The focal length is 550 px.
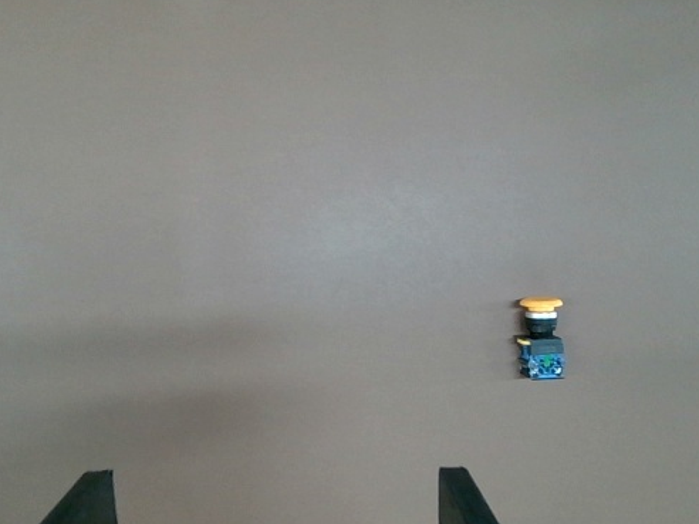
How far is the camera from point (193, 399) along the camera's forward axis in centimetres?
52.8

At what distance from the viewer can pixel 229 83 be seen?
536 millimetres

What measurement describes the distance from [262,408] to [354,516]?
143mm

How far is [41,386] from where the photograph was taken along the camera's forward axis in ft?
1.68

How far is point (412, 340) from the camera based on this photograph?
1.809 feet

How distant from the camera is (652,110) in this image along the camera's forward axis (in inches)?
22.77

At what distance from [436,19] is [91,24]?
339 mm

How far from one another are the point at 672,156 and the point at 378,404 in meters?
0.39

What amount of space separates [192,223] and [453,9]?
0.34m

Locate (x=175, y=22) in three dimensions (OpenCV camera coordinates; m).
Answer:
(-0.170, -0.234, 0.531)

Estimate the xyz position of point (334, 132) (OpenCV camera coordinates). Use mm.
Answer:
(-15, -127, 545)

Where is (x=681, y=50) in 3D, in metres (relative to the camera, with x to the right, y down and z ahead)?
(0.335, -0.214, 0.582)

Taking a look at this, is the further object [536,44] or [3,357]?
[536,44]

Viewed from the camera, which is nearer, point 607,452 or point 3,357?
point 3,357

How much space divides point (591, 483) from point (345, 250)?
347 millimetres

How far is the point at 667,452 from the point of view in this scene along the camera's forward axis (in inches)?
22.71

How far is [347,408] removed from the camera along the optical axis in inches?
21.40

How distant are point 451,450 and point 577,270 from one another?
22.2 centimetres

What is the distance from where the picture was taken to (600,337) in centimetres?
57.1

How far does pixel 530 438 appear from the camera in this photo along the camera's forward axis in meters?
0.56

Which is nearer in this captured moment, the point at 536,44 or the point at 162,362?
the point at 162,362
